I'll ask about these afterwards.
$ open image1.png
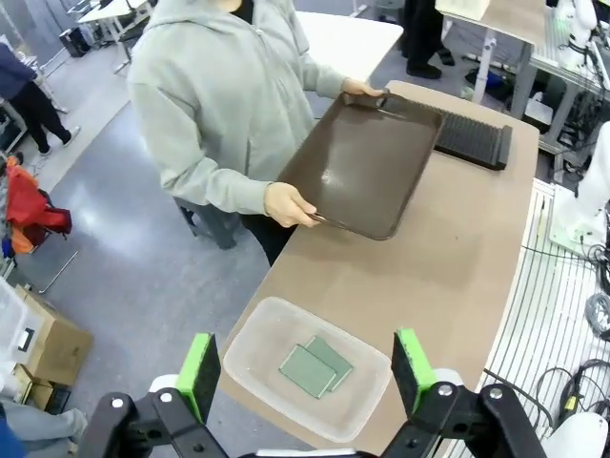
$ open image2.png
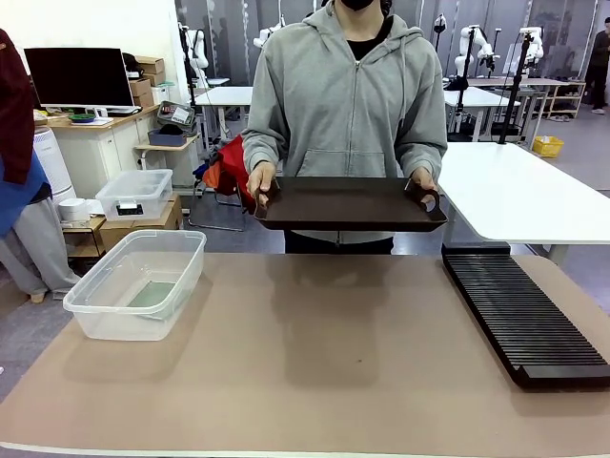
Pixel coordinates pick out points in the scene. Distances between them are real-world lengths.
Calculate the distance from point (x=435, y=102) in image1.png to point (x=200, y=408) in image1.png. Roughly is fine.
I get 1.2m.
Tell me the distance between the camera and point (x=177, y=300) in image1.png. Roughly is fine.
About 1.9m from the camera.
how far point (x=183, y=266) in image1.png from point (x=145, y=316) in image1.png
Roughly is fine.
The distance is about 0.4m.
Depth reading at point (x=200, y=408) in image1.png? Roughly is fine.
About 0.1m from the camera.
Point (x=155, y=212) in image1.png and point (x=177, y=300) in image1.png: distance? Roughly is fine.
About 0.7m.
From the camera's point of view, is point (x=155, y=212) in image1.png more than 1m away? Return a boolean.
True
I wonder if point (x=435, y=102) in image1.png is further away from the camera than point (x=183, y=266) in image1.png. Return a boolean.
False
